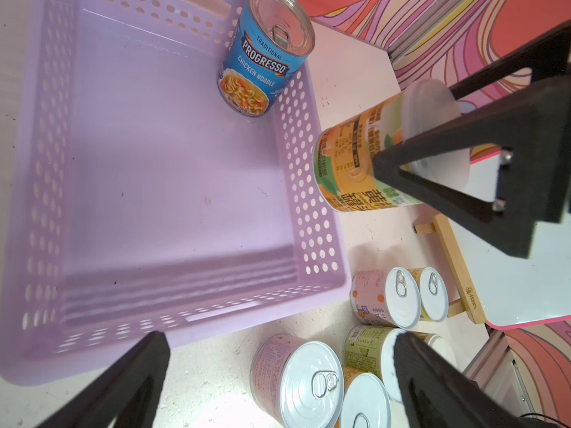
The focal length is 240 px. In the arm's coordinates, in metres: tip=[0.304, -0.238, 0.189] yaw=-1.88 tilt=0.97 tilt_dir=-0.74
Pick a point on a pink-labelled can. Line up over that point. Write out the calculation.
Pink-labelled can: pixel (296, 373)
Spot straight below the gripper: (212, 330)
Error right in the image ~ 0.089 m
Error up in the image ~ -0.039 m
Image right, in the arm's axes = (cos(yaw), sin(yaw)) = (cos(-1.88), sin(-1.88)) = (-0.304, -0.953)
Image up, in the arm's axes = (-sin(yaw), cos(yaw)) = (0.953, -0.304)
Move = error right * image right + error up * image up = 0.089 * (-0.304, -0.953) + (-0.039) * (0.953, -0.304) = (-0.064, -0.073) m
New position = tip + move = (0.304, -0.238) + (-0.064, -0.073) = (0.240, -0.311) m
Distance to move = sqrt((-0.064)**2 + (-0.073)**2) = 0.097 m
Lined up before the move (within 0.02 m)? 0.097 >= 0.02, so no
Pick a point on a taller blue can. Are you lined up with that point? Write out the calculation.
Taller blue can: pixel (273, 40)
Spot straight below the gripper: (212, 330)
Error right in the image ~ 0.026 m
Error up in the image ~ 0.253 m
Image right, in the arm's axes = (cos(yaw), sin(yaw)) = (cos(-1.88), sin(-1.88)) = (-0.304, -0.953)
Image up, in the arm's axes = (-sin(yaw), cos(yaw)) = (0.953, -0.304)
Move = error right * image right + error up * image up = 0.026 * (-0.304, -0.953) + 0.253 * (0.953, -0.304) = (0.233, -0.102) m
New position = tip + move = (0.304, -0.238) + (0.233, -0.102) = (0.537, -0.340) m
Distance to move = sqrt(0.233**2 + (-0.102)**2) = 0.254 m
Lined up (within 0.02 m)? 0.254 >= 0.02, so no
